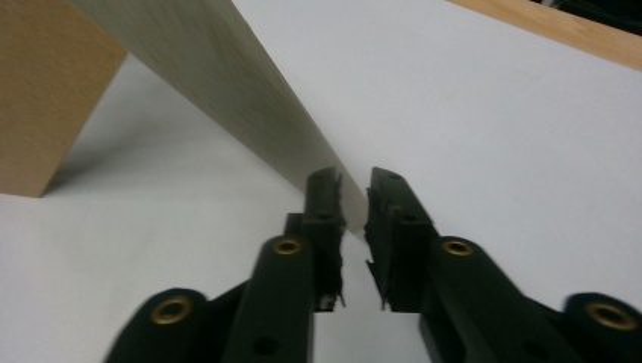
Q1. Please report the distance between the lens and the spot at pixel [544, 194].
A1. 203 mm

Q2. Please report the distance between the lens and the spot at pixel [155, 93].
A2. 261 mm

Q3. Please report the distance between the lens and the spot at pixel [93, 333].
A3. 163 mm

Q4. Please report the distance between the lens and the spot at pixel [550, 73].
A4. 265 mm

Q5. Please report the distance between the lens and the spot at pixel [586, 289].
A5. 170 mm

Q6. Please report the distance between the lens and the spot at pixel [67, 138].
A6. 172 mm

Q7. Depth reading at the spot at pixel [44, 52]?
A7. 141 mm

